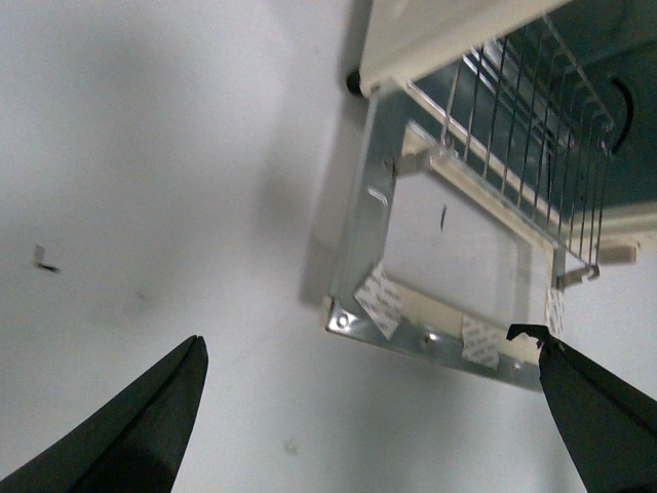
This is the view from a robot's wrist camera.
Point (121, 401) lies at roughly 7.6cm from the camera.
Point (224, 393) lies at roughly 19.9cm from the camera.
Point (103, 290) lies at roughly 17.1cm from the camera.
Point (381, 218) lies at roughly 22.9cm from the camera.
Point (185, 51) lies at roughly 20.9cm from the camera.
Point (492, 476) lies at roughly 34.3cm from the camera.
